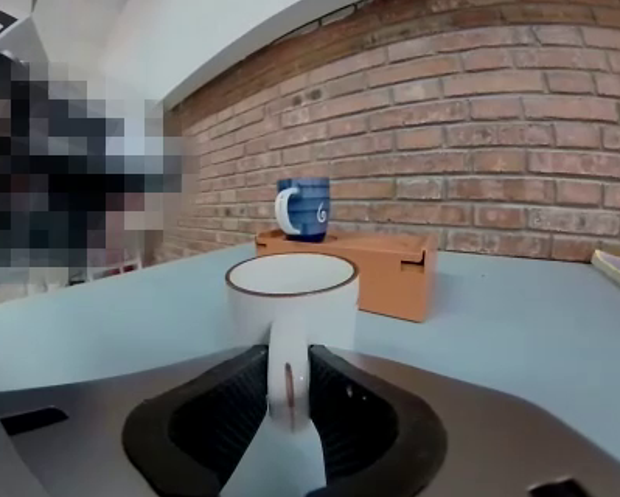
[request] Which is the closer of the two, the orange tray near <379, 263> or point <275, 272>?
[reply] point <275, 272>
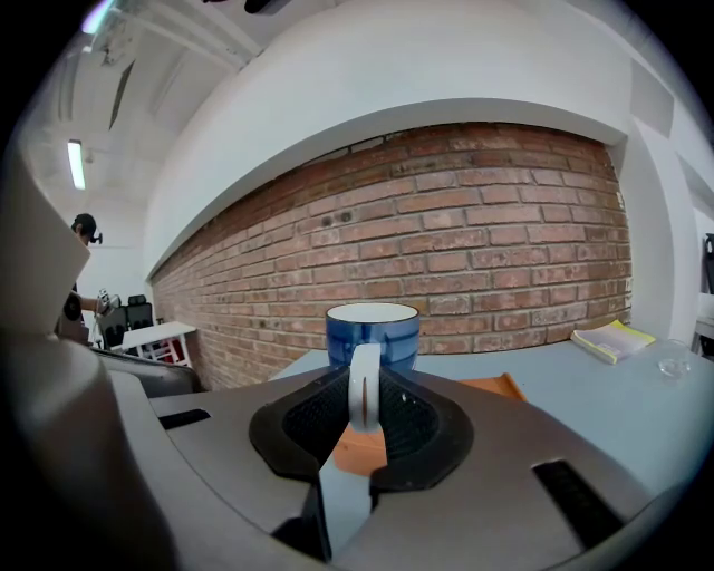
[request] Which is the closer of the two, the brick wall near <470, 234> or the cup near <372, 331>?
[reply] cup
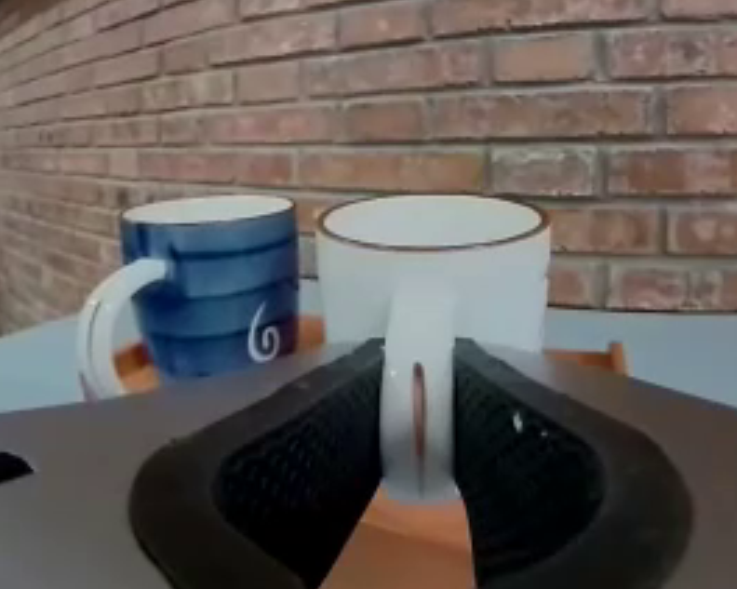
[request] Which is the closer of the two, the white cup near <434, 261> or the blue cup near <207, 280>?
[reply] white cup
